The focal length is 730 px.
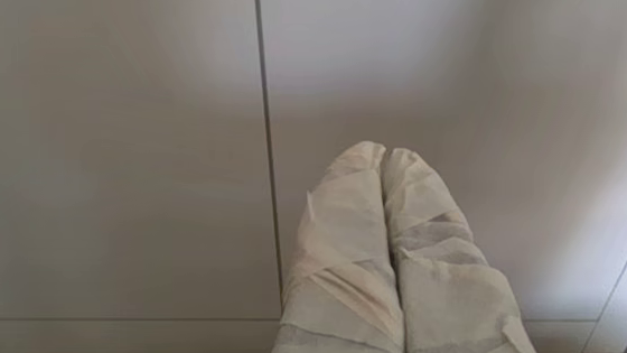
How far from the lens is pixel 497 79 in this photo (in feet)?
2.52

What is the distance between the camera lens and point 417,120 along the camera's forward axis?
0.81 m

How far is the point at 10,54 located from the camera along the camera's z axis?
0.72 metres

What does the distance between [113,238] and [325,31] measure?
402 millimetres

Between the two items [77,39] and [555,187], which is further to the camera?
[555,187]

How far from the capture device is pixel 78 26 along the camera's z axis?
0.71 metres

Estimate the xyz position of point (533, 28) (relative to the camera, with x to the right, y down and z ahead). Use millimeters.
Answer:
(207, -141, 723)

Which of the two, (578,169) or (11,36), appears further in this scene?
(578,169)

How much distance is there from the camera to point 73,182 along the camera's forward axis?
0.86 metres

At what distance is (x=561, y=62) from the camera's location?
0.75 metres

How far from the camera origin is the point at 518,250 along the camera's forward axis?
0.98 meters

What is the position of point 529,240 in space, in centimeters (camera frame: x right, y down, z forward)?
(27.3, 8.1, 96.3)

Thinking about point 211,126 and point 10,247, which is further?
point 10,247

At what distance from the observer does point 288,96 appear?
0.78m

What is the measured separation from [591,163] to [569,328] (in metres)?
0.36

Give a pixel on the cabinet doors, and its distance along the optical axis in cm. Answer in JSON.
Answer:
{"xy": [47, 57], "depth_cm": 73.2}

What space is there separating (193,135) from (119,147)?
8.4 cm

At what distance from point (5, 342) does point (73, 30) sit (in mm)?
593
